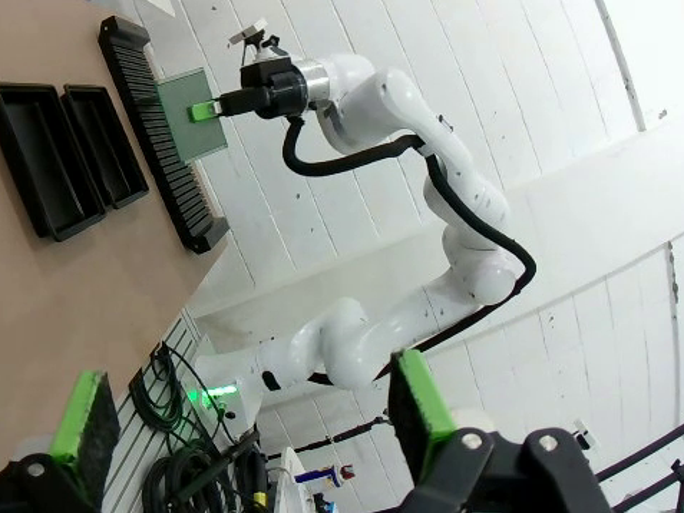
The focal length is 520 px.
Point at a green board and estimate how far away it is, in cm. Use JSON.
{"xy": [197, 139], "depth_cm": 69.0}
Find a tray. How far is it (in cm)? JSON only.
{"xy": [59, 195], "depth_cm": 61.2}
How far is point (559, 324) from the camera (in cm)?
213.6
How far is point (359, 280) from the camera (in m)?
2.152
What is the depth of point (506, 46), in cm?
199.8
